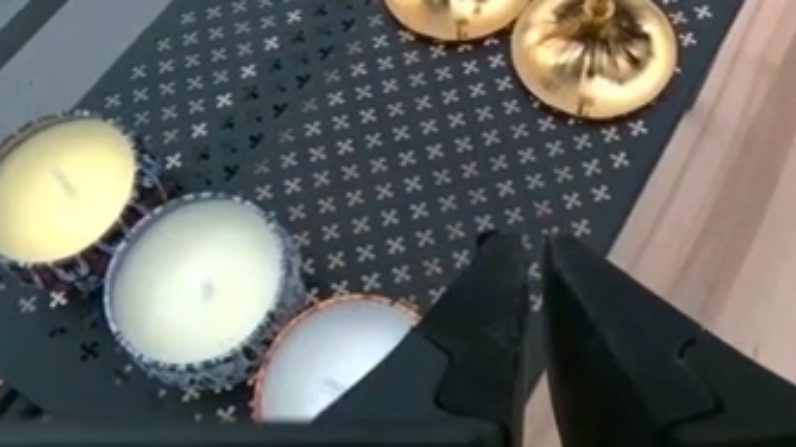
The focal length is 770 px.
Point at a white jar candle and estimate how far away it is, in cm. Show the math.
Location: (205, 286)
Edge pixels: (142, 368), (260, 210)
Apparent size = √((260 - 142)² + (368 - 210)²) = 197 px
Physical size ≈ 5.9 cm
Distance from the camera = focal length · physical size / apparent size = 770 · 5.9 / 197 = 23.1 cm
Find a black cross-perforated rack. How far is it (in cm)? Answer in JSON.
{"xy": [378, 131], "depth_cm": 30.9}
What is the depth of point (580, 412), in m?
0.083
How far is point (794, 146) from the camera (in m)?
0.449
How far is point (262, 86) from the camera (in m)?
0.320
